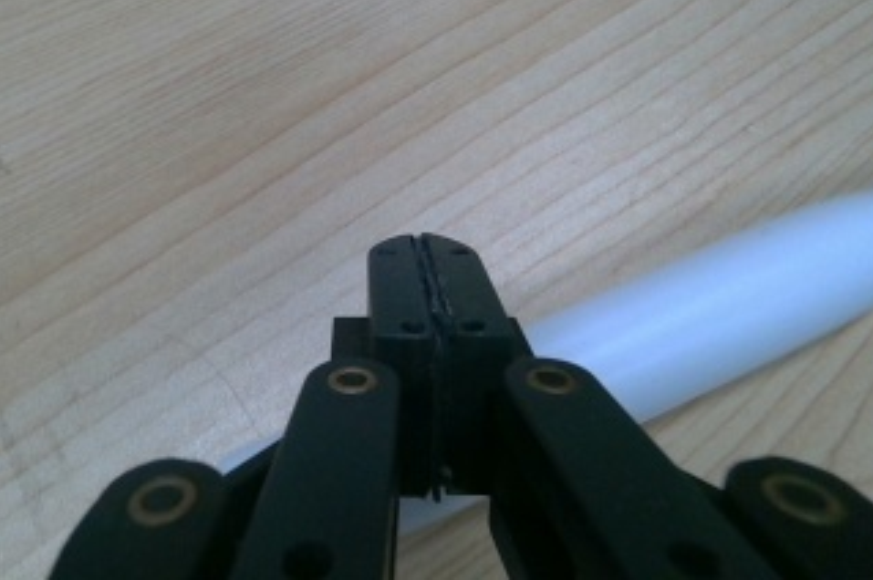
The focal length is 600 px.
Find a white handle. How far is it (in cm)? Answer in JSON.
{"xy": [734, 299], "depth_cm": 12.1}
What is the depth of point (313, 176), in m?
0.15
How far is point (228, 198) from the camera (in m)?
0.14
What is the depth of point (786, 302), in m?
0.12
